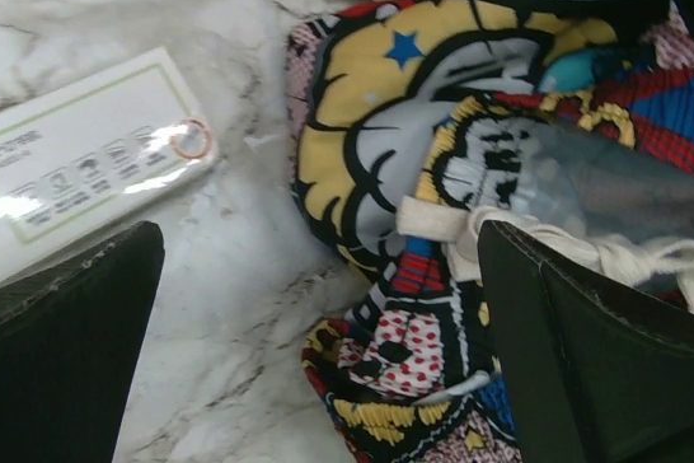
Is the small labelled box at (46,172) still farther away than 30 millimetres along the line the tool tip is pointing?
yep

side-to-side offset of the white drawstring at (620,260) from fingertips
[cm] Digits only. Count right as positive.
10.4

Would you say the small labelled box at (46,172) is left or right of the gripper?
left

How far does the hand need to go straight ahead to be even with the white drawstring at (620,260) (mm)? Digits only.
17

